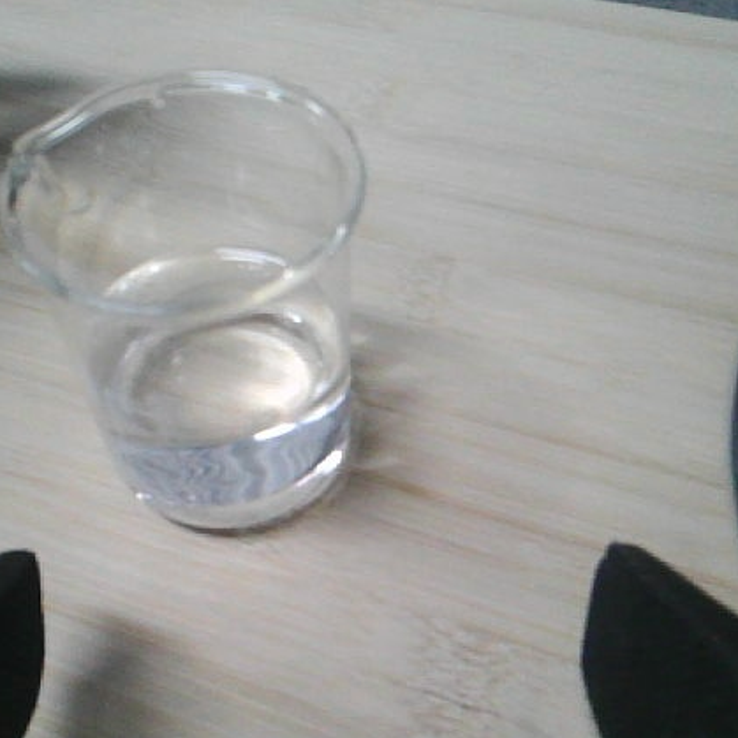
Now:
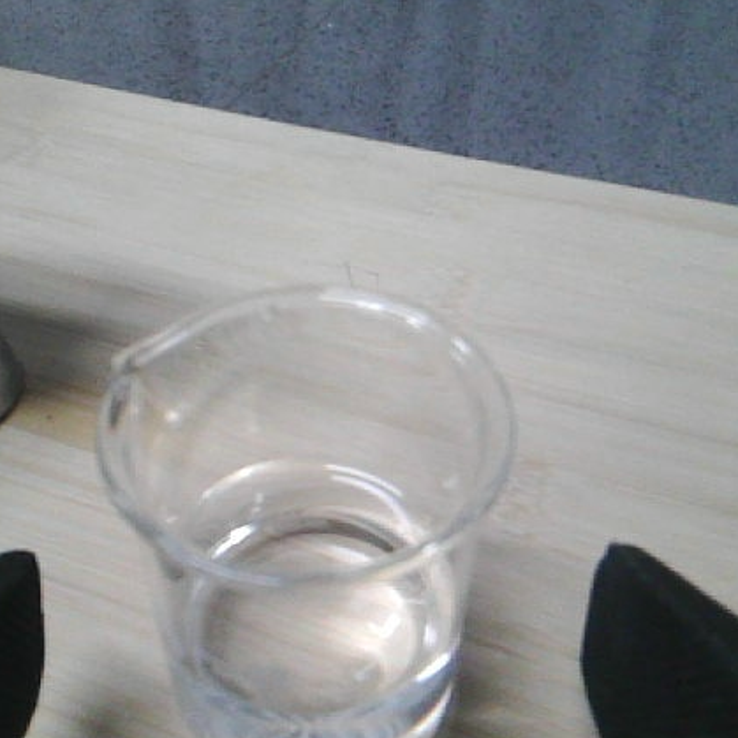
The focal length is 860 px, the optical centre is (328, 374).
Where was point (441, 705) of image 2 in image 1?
[339, 452]
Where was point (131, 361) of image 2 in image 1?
[33, 144]
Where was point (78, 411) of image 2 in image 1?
hidden
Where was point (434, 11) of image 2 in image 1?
out of view
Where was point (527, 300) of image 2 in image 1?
[449, 109]
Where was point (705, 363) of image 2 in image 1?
[610, 162]
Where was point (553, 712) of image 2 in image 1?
[437, 457]
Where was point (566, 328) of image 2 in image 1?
[483, 134]
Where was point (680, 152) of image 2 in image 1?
out of view
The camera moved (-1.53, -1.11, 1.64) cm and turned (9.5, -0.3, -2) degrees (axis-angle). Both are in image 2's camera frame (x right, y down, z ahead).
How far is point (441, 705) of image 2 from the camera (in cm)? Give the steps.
Match in image 1: (339, 452)
Lens distortion: small
Corrected for the turn = (339, 452) rotated by (-9.5, 0.3, 2) degrees = (339, 600)
Disparity in y = 600 - 705 = -105 px
Pixels from centre = 600 - 374 = 226 px
Depth = (focal length * move down - pixels from centre * move ahead) / disparity = (860 * (-1.11) - 226 * 1.64) / (-105) = (-954.6 - 370.64) / (-105) = -1325.24 / (-105) = 12.6 cm
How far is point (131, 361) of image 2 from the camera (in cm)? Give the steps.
Match in image 1: (33, 144)
Lens distortion: small
Corrected for the turn = (33, 144) rotated by (-9.5, 0.3, 2) degrees = (52, 282)
Disparity in x = 52 - 131 = -79 px
Pixels from centre = 52 - 328 = -276 px
Depth = (focal length * move right - pixels from centre * move ahead) / disparity = (860 * (-1.53) - (-276) * 1.64) / (-79) = (-1315.8 - (-452.64)) / (-79) = -863.16 / (-79) = 10.9 cm
